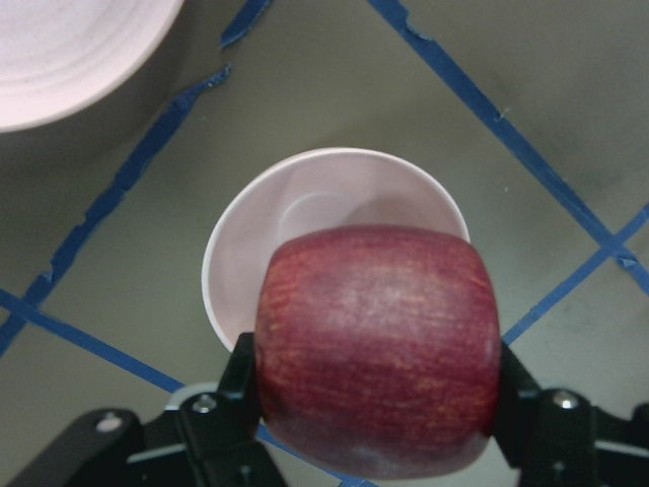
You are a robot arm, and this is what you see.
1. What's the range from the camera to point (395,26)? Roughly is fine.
approximately 22 centimetres
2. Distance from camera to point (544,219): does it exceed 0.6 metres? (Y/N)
N
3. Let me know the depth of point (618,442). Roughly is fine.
approximately 10 centimetres
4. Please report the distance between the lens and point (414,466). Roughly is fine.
approximately 12 centimetres
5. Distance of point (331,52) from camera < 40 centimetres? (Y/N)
Y
